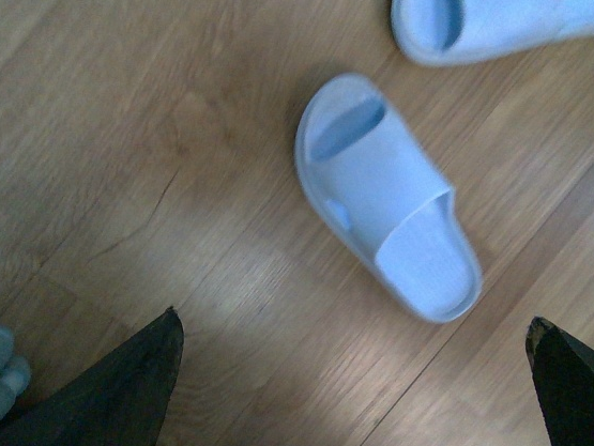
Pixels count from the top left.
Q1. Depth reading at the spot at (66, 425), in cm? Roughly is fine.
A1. 6

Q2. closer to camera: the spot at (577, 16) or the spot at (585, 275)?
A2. spot at (577, 16)

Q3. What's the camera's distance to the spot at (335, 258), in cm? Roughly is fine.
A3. 37

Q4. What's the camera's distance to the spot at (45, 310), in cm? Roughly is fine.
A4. 33

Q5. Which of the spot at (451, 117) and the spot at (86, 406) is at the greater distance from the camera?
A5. spot at (451, 117)

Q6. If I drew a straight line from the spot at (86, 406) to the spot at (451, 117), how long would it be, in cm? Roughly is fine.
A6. 37

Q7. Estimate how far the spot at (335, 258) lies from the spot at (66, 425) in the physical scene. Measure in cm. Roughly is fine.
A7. 31

